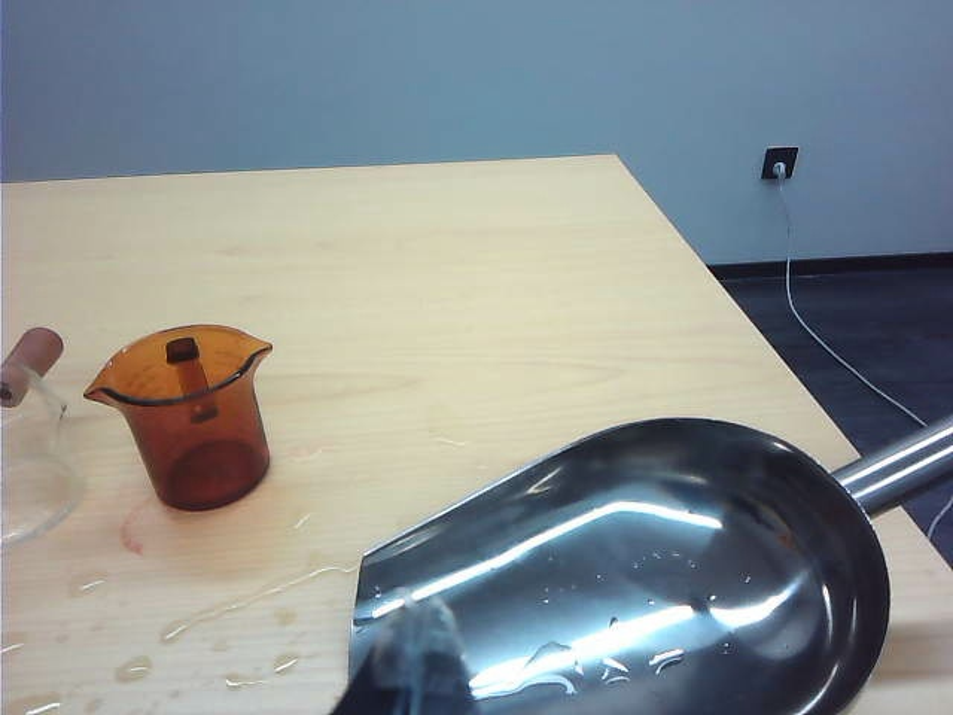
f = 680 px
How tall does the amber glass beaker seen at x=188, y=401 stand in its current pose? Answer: ~6.0 centimeters
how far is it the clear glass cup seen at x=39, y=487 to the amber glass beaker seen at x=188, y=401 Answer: ~10.6 centimeters
